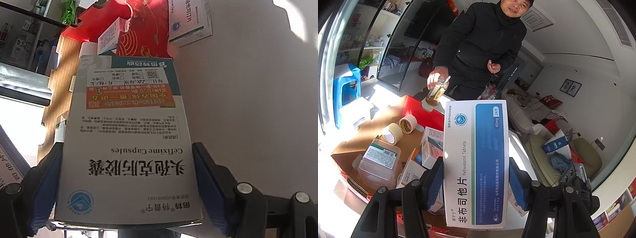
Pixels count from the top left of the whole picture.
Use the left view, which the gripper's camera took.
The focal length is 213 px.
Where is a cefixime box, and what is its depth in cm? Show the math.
Pixel: (126, 151)
Opposite edges: (64, 140), (191, 145)
Apparent span = √((191 − 64)² + (145 − 140)²) = 127 px
True span ≈ 6.9 cm
Depth = focal length × true span ÷ apparent span = 213 × 6.9 ÷ 127 = 11.6 cm
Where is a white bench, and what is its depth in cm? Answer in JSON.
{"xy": [303, 64], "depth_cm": 14.1}
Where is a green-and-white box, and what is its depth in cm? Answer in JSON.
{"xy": [190, 12], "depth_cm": 24.8}
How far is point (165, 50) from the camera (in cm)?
27.2
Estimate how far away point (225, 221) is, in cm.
6.2
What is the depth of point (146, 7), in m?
0.257
